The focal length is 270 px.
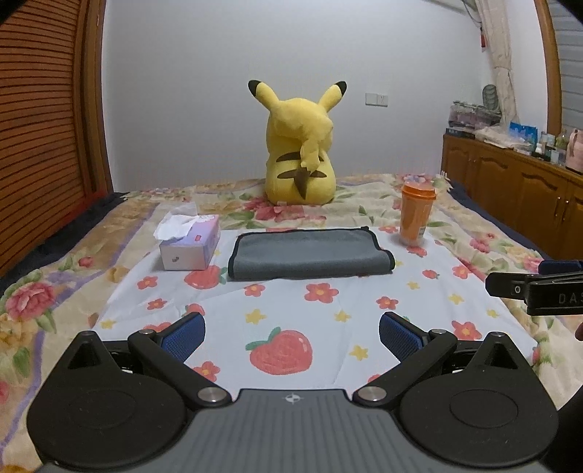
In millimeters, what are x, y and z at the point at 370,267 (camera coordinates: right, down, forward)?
(136, 28, 476)

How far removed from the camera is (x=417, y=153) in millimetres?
1829

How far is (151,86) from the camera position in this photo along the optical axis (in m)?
1.419

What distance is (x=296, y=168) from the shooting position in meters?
0.808

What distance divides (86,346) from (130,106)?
6.773ft

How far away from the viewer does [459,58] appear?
143.2 centimetres

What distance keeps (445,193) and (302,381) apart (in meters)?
1.043

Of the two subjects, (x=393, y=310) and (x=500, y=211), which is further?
(x=500, y=211)

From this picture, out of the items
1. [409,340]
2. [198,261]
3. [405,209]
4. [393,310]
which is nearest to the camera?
[409,340]

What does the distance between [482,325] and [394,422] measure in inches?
16.00

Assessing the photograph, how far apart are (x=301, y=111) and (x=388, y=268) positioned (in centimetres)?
54.4

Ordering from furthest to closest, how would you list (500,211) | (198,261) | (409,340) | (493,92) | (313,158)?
(493,92) > (500,211) > (313,158) > (198,261) > (409,340)

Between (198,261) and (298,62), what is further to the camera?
(298,62)

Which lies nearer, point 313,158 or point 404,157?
point 313,158

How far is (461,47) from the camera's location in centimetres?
138.1

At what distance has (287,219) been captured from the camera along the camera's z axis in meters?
0.751

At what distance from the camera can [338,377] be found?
0.284 metres

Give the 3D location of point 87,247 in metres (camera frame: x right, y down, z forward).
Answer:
(-0.530, -0.010, 0.547)

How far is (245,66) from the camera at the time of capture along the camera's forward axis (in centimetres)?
145.5

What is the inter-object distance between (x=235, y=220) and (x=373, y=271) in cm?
44.5

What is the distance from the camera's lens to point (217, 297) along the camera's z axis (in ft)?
1.365

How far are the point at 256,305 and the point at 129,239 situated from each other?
453 mm

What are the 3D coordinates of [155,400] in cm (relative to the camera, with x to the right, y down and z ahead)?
(-3.3, 3.6, 5.2)
